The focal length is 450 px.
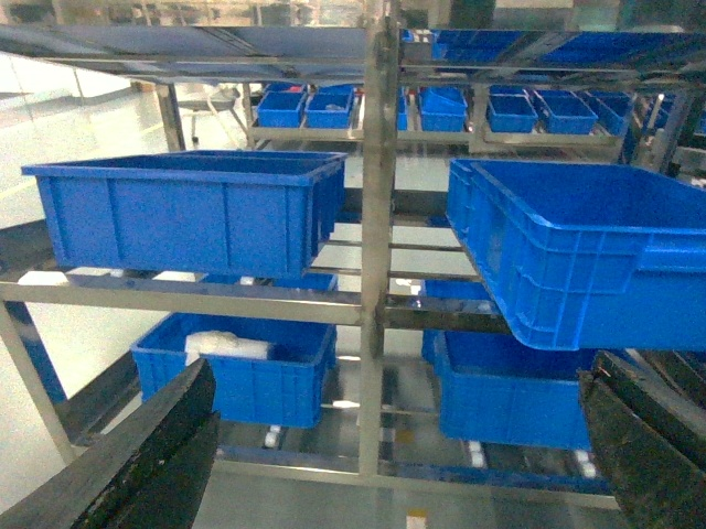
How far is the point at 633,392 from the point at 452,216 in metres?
1.08

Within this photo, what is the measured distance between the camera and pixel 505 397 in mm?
903

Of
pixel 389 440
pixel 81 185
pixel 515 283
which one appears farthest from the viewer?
pixel 389 440

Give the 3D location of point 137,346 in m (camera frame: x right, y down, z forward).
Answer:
(-0.492, 0.158, 0.966)

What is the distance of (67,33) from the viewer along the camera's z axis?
2.017 ft

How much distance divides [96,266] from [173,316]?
393 mm

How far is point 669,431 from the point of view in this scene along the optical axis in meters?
0.08

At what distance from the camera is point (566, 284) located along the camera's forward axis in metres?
0.50

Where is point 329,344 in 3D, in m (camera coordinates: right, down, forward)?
(-0.081, 0.165, 1.049)

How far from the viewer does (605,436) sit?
0.305ft

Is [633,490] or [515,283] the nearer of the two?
[633,490]

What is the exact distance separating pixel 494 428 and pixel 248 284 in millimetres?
599

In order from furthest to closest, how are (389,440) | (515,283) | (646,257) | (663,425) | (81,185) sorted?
(389,440), (81,185), (515,283), (646,257), (663,425)

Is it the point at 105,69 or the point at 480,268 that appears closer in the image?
the point at 480,268

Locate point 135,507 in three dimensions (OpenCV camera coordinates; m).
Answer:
(-0.036, 0.037, 0.069)

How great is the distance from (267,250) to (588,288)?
463 millimetres

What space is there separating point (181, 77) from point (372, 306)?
0.81 meters

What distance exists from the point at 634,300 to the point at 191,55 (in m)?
0.78

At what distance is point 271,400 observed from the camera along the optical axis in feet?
3.17

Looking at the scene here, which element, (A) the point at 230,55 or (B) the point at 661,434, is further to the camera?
(A) the point at 230,55

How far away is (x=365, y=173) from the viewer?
588 mm

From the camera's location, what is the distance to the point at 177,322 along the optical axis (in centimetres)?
114.1

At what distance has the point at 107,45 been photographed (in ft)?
2.29
